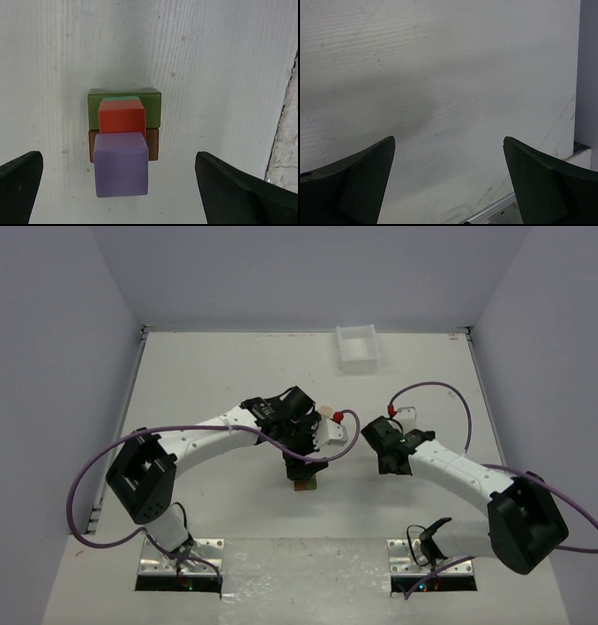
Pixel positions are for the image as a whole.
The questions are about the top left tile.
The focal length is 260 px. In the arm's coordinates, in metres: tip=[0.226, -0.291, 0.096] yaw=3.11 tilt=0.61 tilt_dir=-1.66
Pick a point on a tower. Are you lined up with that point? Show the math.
Tower: at (121, 163)
Going straight down, the gripper lands at: (116, 170)
Error right in the picture ~ 0.003 m
Error up in the picture ~ 0.004 m
Picture right, in the arm's axes = (cos(yaw), sin(yaw)) = (cos(3.11), sin(3.11)) = (-1.000, 0.032)
Picture up, in the arm's axes = (-sin(yaw), cos(yaw)) = (-0.032, -1.000)
Move = error right * picture right + error up * picture up = 0.003 * (-1.000, 0.032) + 0.004 * (-0.032, -1.000) = (-0.003, -0.004) m
New position = tip + move = (0.226, -0.291) + (-0.003, -0.004) = (0.223, -0.295) m
Length of the move = sqrt((-0.003)**2 + (-0.004)**2) = 0.005 m
Lined up (within 0.02 m)? 0.005 < 0.02, so yes
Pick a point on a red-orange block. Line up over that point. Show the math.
Red-orange block: at (121, 118)
Going straight down, the gripper lands at: (116, 170)
Error right in the picture ~ 0.003 m
Error up in the picture ~ 0.026 m
Picture right, in the arm's axes = (cos(yaw), sin(yaw)) = (cos(3.11), sin(3.11)) = (-1.000, 0.032)
Picture up, in the arm's axes = (-sin(yaw), cos(yaw)) = (-0.032, -1.000)
Move = error right * picture right + error up * picture up = 0.003 * (-1.000, 0.032) + 0.026 * (-0.032, -1.000) = (-0.004, -0.026) m
New position = tip + move = (0.226, -0.291) + (-0.004, -0.026) = (0.222, -0.317) m
Length of the move = sqrt((-0.004)**2 + (-0.026)**2) = 0.026 m
Lined up to begin with (within 0.02 m)? 0.026 >= 0.02, so no
